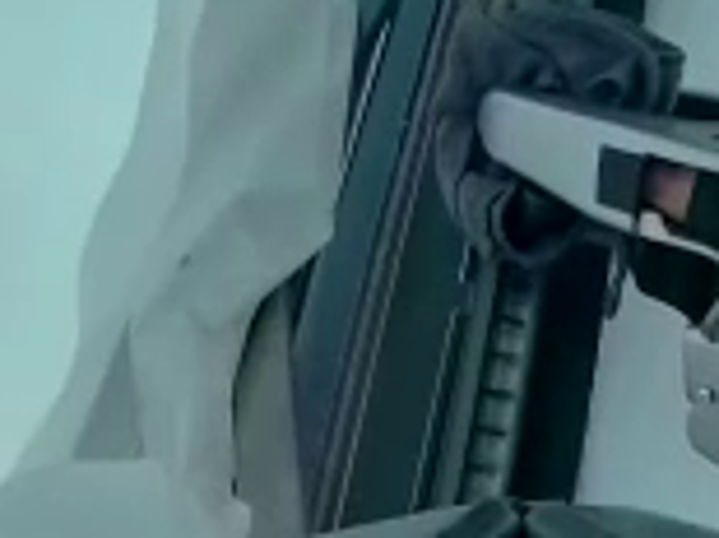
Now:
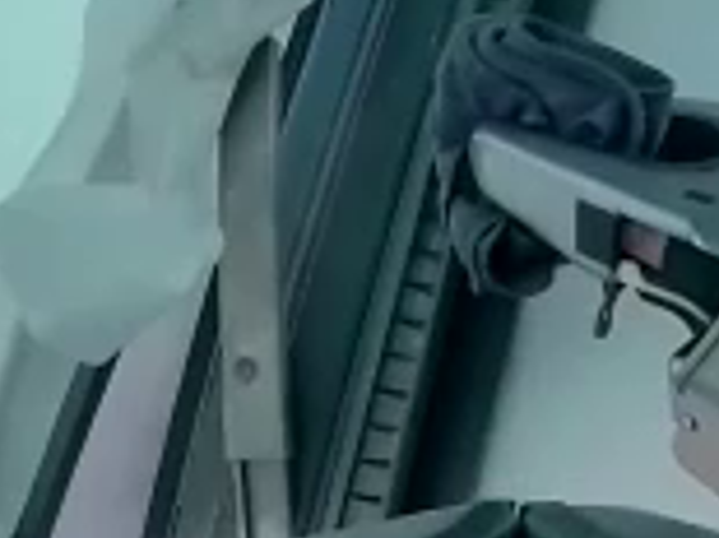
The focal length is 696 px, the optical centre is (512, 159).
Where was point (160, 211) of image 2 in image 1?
[174, 497]
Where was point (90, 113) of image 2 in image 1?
[92, 383]
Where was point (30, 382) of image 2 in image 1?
out of view
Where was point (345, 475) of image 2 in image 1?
out of view
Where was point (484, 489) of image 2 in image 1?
out of view
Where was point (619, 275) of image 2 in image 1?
moved
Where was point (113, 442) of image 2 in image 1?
out of view
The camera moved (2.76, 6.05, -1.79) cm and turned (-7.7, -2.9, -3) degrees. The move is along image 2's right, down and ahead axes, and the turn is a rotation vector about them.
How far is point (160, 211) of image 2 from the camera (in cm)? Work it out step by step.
Match in image 1: (174, 497)
Lens distortion: too large to triangulate
Estimated depth ≈ 26.0 cm
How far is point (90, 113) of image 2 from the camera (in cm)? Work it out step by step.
Match in image 1: (92, 383)
Lens distortion: too large to triangulate
Estimated depth ≈ 25.7 cm
